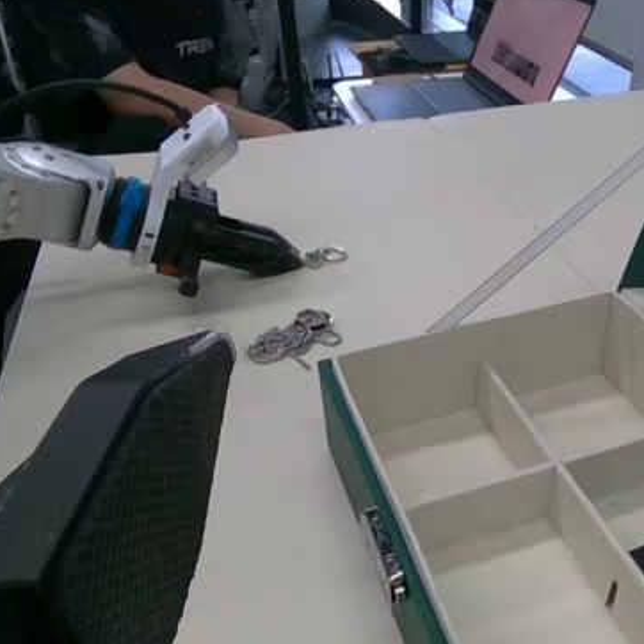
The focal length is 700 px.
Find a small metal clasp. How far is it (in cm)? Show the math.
Position in the image: (378, 543)
Edge pixels: (365, 509), (401, 602)
Apparent size = √((401 - 365)² + (602 - 509)²) = 100 px
True size ≈ 3.6 cm
Depth = focal length × true size / apparent size = 700 × 3.6 / 100 = 25.2 cm
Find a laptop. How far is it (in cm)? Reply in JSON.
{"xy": [539, 18], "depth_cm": 115.1}
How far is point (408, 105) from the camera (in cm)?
122.0
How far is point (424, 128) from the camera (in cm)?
76.2
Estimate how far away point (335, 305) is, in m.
0.478
